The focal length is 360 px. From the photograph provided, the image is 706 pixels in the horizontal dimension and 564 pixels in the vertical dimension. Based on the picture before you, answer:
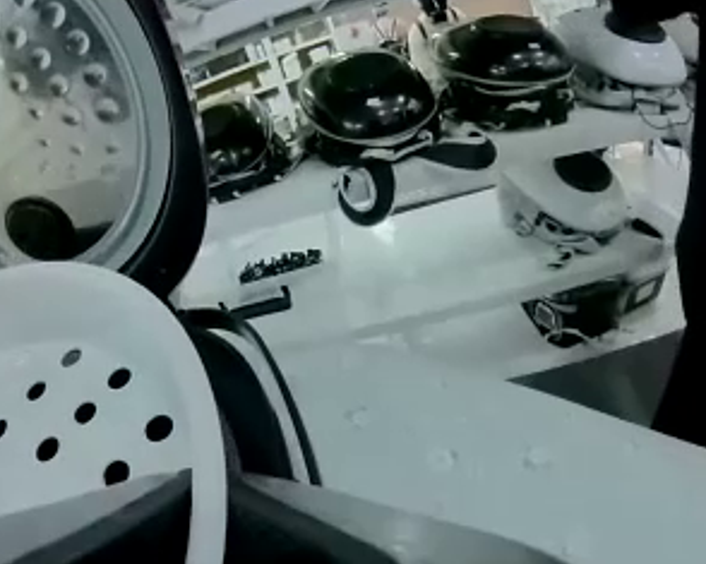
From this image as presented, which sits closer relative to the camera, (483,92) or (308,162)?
(483,92)

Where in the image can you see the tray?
(6, 392)

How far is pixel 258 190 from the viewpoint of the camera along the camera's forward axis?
0.945 m

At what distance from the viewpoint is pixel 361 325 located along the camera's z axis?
3.507 ft

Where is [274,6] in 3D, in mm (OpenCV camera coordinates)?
(-106, -525, 600)

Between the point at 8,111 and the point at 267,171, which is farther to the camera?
the point at 267,171

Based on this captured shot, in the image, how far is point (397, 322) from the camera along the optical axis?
1072mm

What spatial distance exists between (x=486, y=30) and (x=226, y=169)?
75.3 centimetres

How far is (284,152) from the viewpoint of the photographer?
102.8 cm

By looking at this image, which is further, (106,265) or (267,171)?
(267,171)

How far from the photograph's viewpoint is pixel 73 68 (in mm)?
123

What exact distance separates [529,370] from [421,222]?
0.684 metres

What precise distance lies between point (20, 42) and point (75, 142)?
2.36 inches

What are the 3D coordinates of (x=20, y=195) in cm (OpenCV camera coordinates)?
(-18.8, -5.6, 15.0)

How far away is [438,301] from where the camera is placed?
3.640 ft

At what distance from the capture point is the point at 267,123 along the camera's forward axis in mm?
1026

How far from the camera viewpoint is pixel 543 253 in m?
1.167

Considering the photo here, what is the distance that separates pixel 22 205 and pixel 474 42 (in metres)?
1.062
